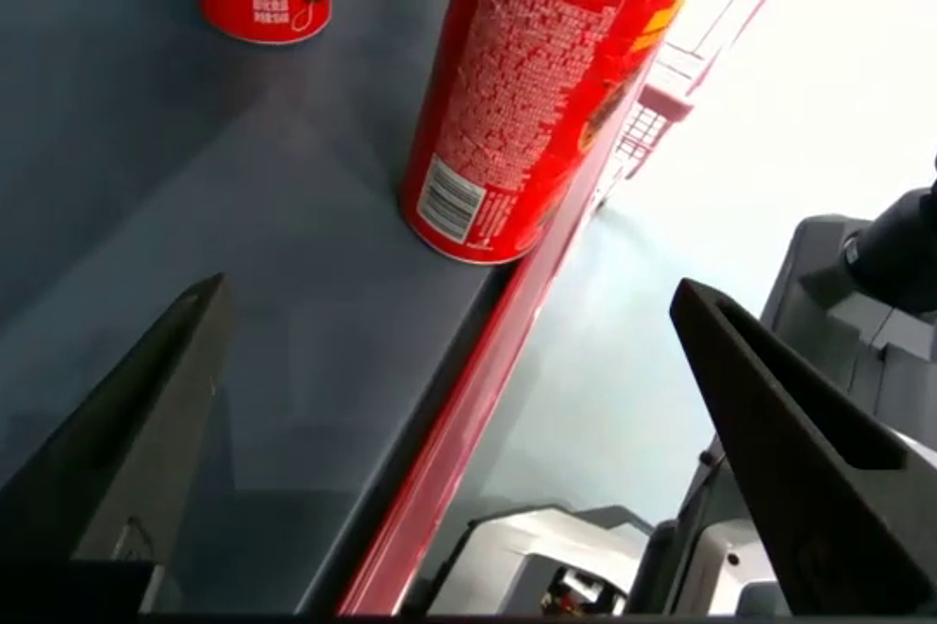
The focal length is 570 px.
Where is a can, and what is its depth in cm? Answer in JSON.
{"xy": [540, 61], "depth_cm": 16.2}
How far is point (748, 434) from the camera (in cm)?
10.1
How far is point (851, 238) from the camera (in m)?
0.491
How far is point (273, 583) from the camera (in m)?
0.172
